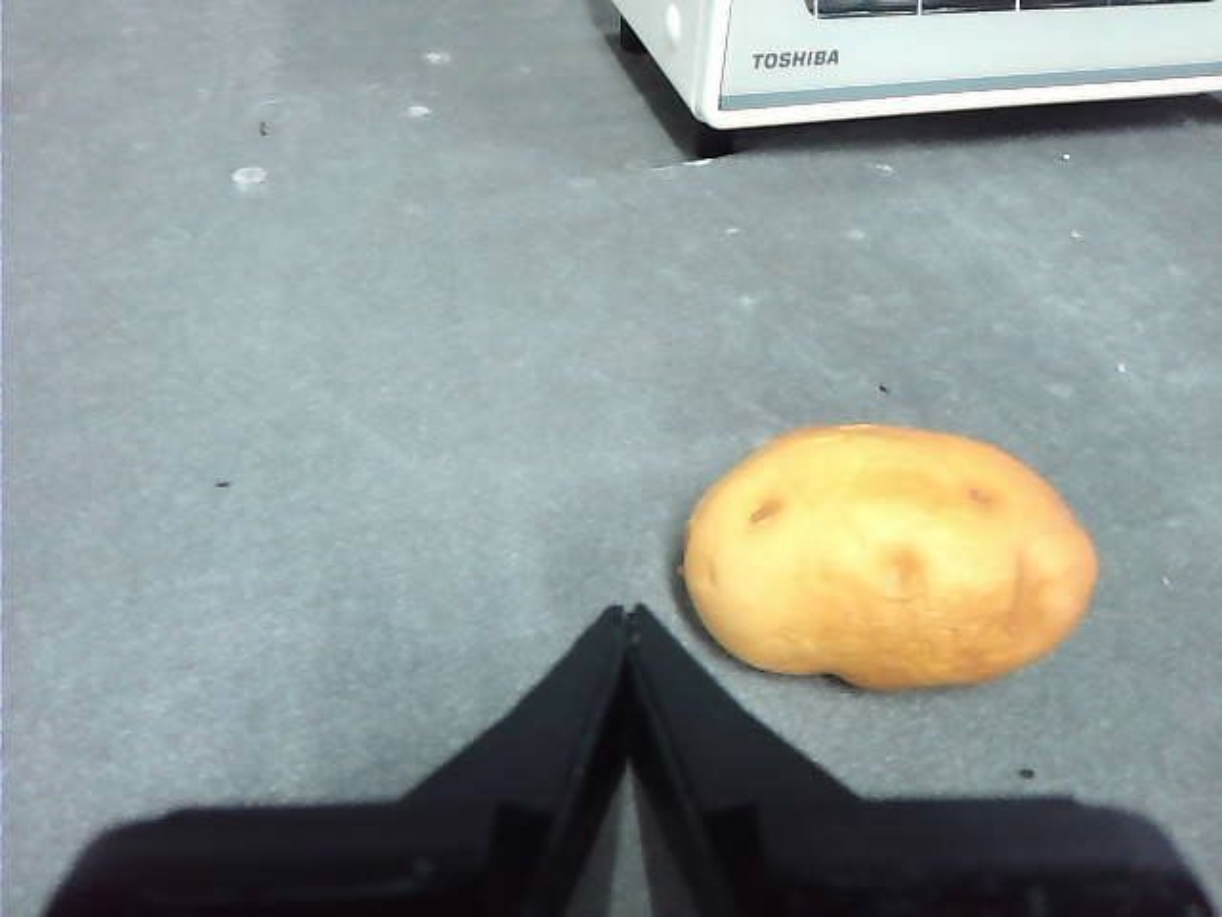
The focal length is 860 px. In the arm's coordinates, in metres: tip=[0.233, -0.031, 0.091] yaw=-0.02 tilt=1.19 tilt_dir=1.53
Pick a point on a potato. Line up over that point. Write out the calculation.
Potato: at (888, 554)
Where the gripper would land: (614, 913)
Offset right in the picture ≈ 0.058 m
Offset up in the picture ≈ 0.055 m
Picture right, in the arm's axes = (cos(yaw), sin(yaw)) = (cos(-0.02), sin(-0.02)) = (1.000, -0.020)
Picture up, in the arm's axes = (-sin(yaw), cos(yaw)) = (0.020, 1.000)
Move = offset right * picture right + offset up * picture up = 0.058 * (1.000, -0.020) + 0.055 * (0.020, 1.000) = (0.059, 0.054) m
Goal = tip + move = (0.233, -0.031) + (0.059, 0.054) = (0.292, 0.023) m
Distance to move = sqrt(0.059^2 + 0.054^2) = 0.080 m
Lined up to begin with (within 0.02 m)? 0.080 >= 0.02, so no
